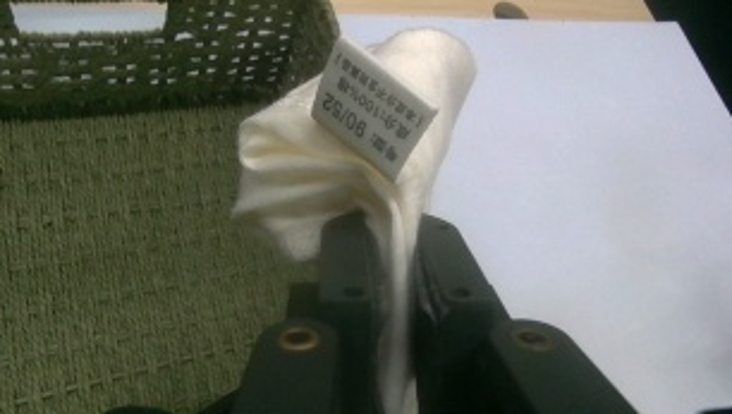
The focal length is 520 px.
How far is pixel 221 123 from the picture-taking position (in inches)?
14.51

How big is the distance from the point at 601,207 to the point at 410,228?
453mm

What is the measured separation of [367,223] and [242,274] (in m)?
0.247

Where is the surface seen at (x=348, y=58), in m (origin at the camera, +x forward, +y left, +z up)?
(0.092, 0.003, 0.026)

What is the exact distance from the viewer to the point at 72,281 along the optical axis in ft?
0.954

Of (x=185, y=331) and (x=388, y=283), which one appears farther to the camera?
(x=185, y=331)

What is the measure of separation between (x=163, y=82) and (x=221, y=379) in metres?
0.195

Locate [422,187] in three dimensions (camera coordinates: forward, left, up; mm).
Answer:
(104, -11, 4)

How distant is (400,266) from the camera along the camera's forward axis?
0.094m

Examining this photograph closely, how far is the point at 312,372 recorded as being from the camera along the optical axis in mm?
64

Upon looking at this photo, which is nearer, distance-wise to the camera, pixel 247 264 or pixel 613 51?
pixel 247 264

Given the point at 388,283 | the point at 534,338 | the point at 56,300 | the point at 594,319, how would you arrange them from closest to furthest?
the point at 534,338, the point at 388,283, the point at 56,300, the point at 594,319

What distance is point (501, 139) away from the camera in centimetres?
48.2

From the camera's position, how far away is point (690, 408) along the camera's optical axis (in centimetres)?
44.5

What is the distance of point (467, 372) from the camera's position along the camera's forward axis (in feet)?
0.255

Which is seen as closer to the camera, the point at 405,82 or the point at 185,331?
the point at 405,82

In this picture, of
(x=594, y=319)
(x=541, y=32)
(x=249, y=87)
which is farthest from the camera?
(x=541, y=32)

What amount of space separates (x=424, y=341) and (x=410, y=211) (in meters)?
0.026

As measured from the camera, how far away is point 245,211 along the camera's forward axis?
0.112 metres

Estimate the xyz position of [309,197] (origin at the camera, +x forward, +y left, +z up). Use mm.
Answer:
(106, 12, 2)

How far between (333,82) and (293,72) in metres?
0.278

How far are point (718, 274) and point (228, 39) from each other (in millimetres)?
506

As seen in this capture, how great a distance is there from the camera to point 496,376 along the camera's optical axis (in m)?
0.068
